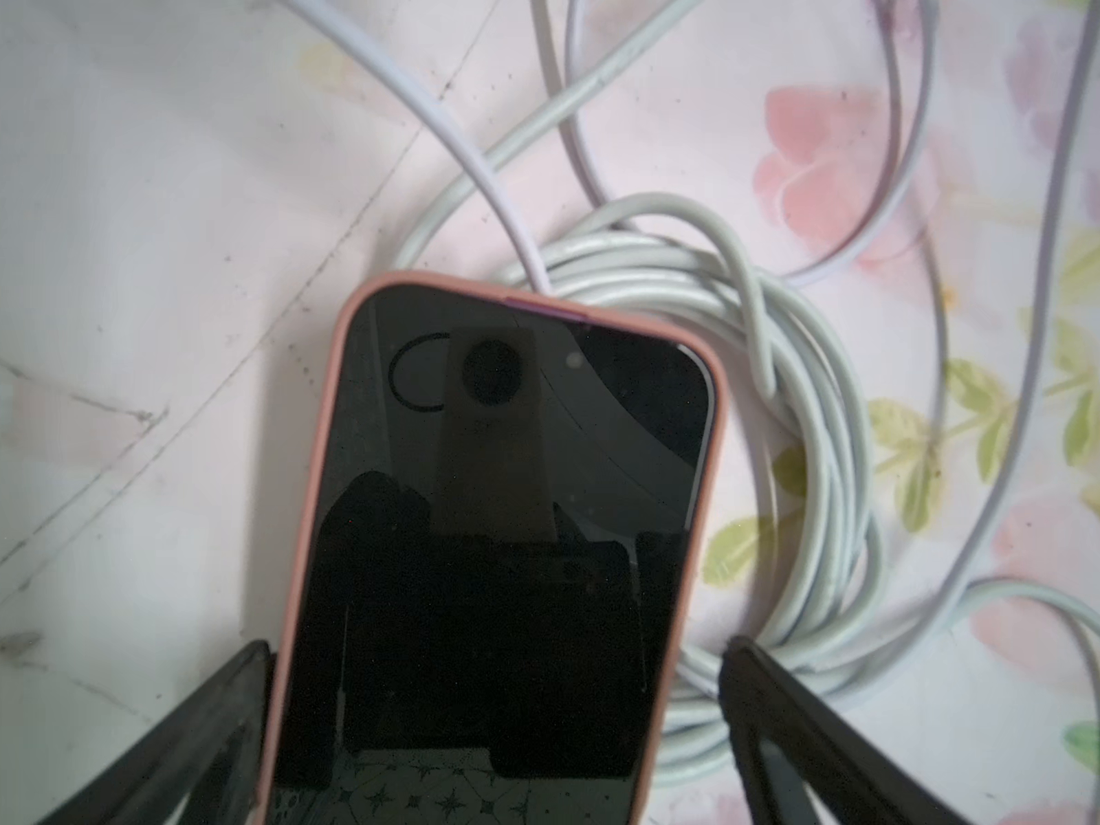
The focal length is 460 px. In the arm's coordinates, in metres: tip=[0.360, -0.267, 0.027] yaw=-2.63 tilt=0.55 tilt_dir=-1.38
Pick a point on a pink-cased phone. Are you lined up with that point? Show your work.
Pink-cased phone: pixel (610, 322)
Where the gripper would land: (499, 663)
Offset right in the image ≈ 0.017 m
Offset up in the image ≈ 0.064 m
Image right, in the arm's axes = (cos(yaw), sin(yaw)) = (cos(-2.63), sin(-2.63)) = (-0.872, -0.490)
Image up, in the arm's axes = (-sin(yaw), cos(yaw)) = (0.490, -0.872)
Move = offset right · image right + offset up · image up = 0.017 · (-0.872, -0.490) + 0.064 · (0.490, -0.872) = (0.017, -0.064) m
New position = tip + move = (0.360, -0.267) + (0.017, -0.064) = (0.377, -0.331) m
Distance to move = √(0.017² + (-0.064)²) = 0.066 m
Lined up (within 0.02 m)? 0.066 ≥ 0.02, so no
